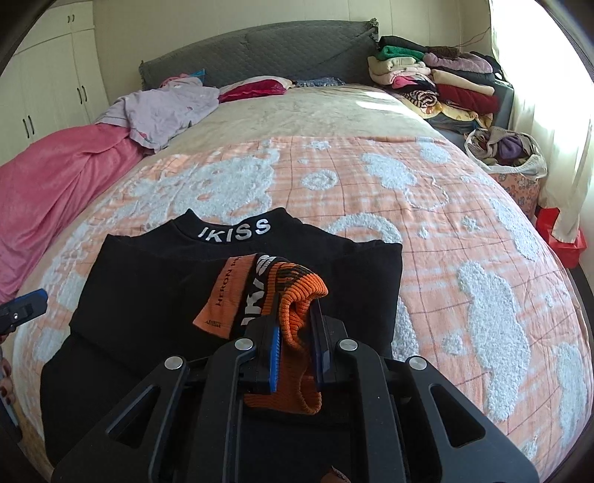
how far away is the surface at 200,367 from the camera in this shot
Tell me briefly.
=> Maybe 6.7cm.
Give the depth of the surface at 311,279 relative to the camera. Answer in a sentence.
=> Its depth is about 11.4cm.
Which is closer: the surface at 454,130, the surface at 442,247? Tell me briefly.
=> the surface at 442,247
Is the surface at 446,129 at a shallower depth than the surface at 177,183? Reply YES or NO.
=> NO
